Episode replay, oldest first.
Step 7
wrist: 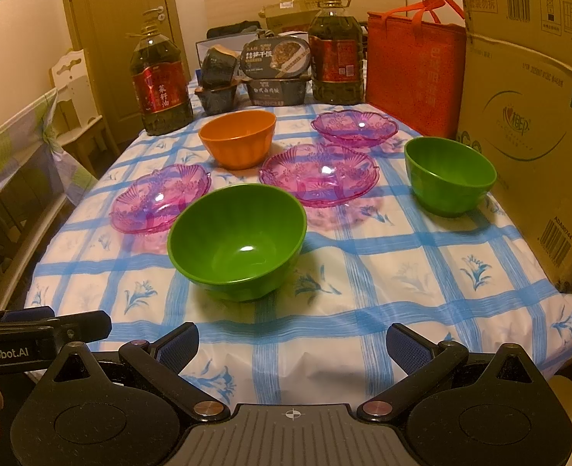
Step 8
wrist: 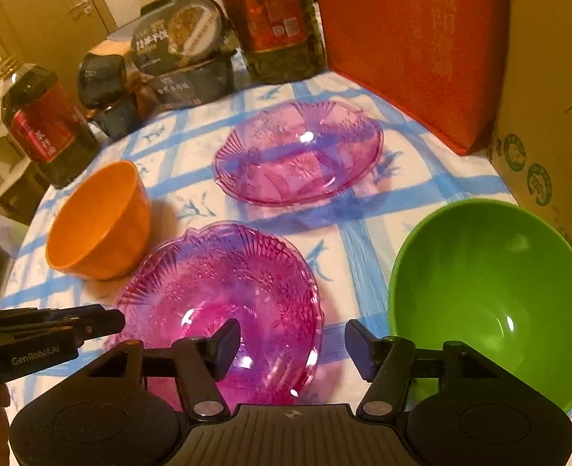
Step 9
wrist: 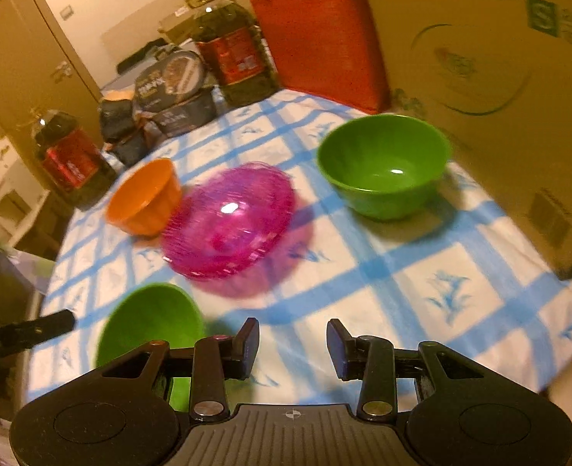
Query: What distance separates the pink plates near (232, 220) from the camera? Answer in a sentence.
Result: From the lens, the pink plates near (232, 220) is about 399 millimeters away.
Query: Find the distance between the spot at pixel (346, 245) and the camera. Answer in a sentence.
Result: The z-distance from the camera to the spot at pixel (346, 245) is 322 millimeters.
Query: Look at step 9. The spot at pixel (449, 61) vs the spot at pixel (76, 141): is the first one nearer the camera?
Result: Yep
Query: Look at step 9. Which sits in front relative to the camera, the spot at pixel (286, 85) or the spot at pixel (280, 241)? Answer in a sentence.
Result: Weighing the spot at pixel (286, 85) against the spot at pixel (280, 241) for camera distance, the nearer is the spot at pixel (280, 241).
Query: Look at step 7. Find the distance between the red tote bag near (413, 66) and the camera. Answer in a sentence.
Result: The red tote bag near (413, 66) lies at roughly 532 millimeters from the camera.
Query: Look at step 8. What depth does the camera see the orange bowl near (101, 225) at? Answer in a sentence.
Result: From the lens, the orange bowl near (101, 225) is about 323 millimeters away.
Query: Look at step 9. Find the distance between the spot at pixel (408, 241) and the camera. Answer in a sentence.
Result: The spot at pixel (408, 241) sits 297 millimeters from the camera.
